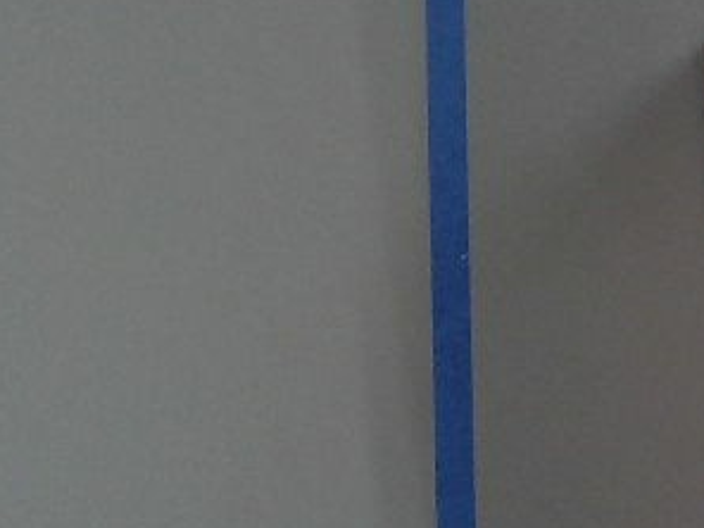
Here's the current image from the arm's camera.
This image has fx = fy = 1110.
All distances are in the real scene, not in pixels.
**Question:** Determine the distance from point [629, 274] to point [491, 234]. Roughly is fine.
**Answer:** 0.04 meters

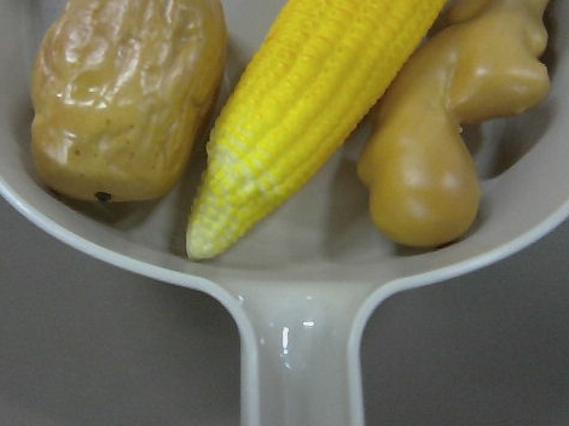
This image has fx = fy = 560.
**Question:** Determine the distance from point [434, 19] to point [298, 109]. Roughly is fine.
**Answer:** 0.06 meters

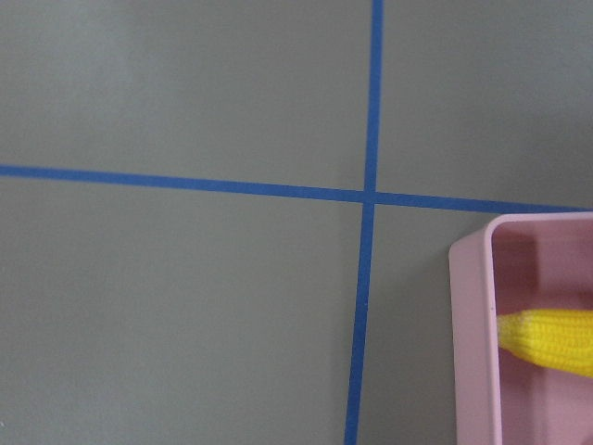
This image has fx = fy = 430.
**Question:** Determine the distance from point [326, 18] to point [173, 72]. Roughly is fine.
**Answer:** 0.14 meters

